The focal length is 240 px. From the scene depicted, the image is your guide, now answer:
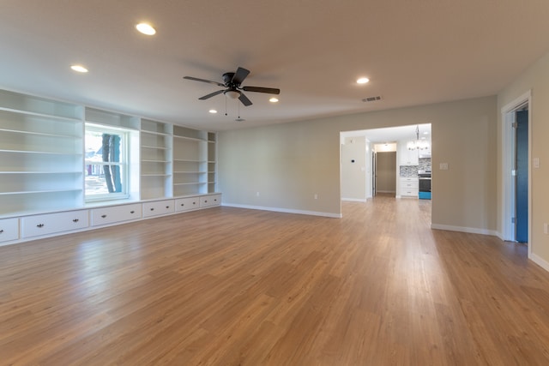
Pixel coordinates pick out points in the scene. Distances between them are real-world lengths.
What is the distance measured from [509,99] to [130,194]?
25.2ft

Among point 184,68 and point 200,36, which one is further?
point 184,68

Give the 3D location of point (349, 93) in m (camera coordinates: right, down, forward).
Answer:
(1.27, -1.51, 3.99)

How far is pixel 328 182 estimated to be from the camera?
5.91 meters

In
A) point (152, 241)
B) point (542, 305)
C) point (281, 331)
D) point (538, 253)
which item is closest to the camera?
point (281, 331)

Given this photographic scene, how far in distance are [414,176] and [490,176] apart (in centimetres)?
623

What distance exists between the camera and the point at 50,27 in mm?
2164

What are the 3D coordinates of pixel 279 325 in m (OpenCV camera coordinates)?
(0.03, 1.06, 1.74)

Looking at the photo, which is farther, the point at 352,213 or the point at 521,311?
the point at 352,213

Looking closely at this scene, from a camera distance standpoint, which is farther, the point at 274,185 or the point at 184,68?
the point at 274,185

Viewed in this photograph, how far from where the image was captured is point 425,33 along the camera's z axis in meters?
2.23

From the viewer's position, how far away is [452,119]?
4453 millimetres

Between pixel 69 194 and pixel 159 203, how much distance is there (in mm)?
1776

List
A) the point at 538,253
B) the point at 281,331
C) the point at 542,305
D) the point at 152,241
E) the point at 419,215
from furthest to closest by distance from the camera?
1. the point at 419,215
2. the point at 152,241
3. the point at 538,253
4. the point at 542,305
5. the point at 281,331

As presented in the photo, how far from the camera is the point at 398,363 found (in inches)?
54.0

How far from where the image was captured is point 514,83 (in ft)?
11.3

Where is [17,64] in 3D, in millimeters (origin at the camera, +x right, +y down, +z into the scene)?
(-3169, -1460, 2902)

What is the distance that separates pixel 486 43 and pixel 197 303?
381cm

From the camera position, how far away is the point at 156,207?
19.3 feet

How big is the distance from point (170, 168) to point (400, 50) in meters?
5.79

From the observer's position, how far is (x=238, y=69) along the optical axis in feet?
8.63

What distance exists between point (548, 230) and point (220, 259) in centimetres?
387

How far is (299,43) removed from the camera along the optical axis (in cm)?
242
